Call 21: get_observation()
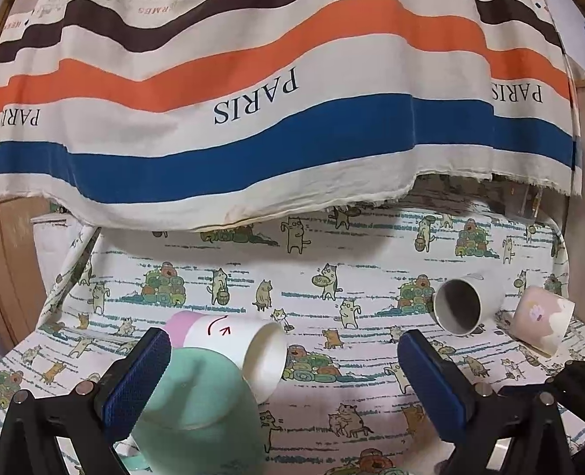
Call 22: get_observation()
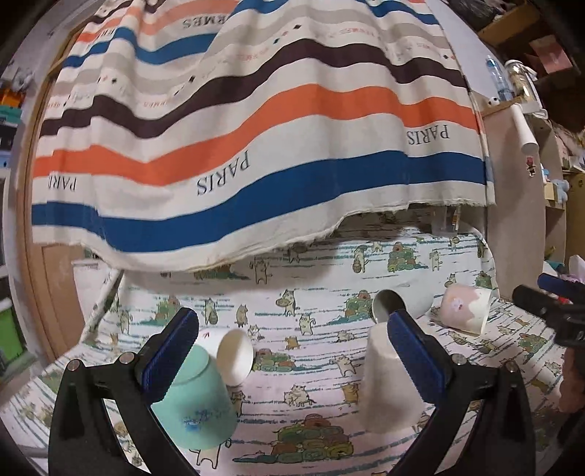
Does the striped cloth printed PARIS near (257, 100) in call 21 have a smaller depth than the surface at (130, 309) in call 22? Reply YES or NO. YES.
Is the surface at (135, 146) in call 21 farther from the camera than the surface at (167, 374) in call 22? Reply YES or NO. YES.
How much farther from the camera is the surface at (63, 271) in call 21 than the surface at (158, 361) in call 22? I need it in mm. 232mm.
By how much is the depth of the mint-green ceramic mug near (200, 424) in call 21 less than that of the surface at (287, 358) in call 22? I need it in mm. 207mm.
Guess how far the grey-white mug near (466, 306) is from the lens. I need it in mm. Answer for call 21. 350mm.
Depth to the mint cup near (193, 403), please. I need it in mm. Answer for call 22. 137mm.
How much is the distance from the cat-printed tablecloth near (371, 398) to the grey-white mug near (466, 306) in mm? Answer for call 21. 242mm.
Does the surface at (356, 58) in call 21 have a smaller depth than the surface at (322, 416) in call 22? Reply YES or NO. NO.
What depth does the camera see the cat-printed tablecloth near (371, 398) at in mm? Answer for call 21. 216mm.
